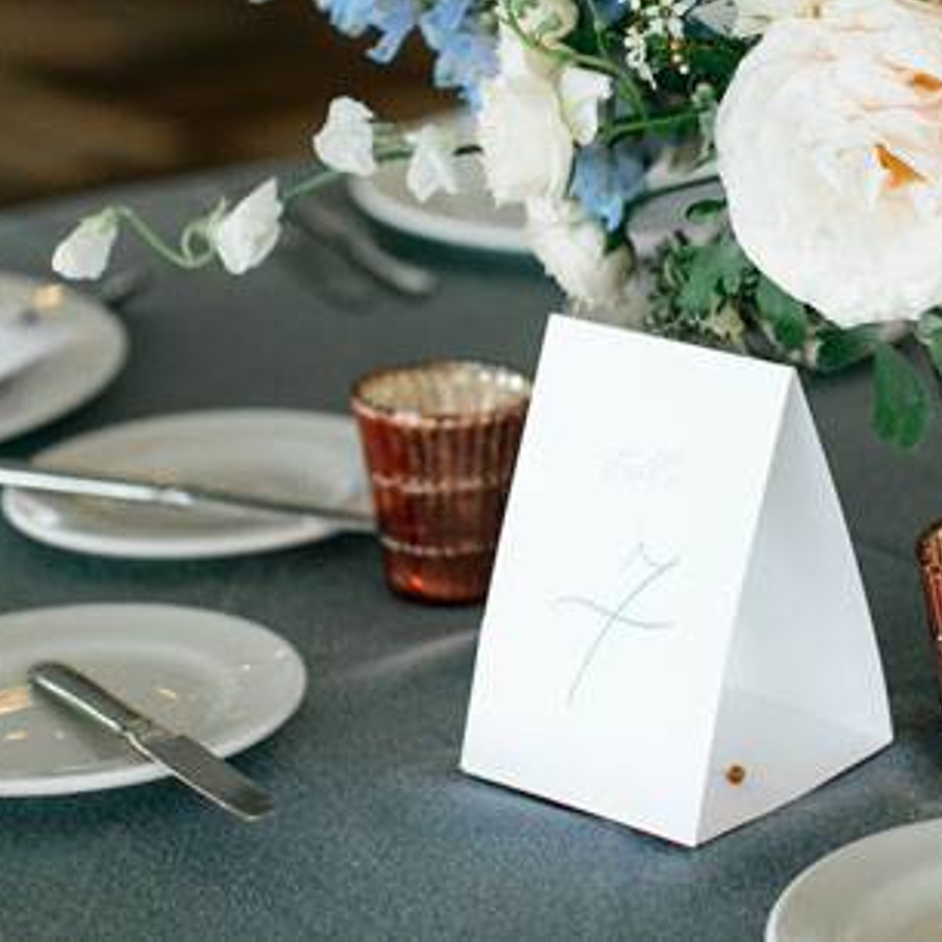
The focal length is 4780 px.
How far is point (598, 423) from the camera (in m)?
1.451
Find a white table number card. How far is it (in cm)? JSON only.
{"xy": [672, 592], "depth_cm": 143.2}
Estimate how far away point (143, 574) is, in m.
1.640
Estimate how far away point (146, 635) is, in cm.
155.9
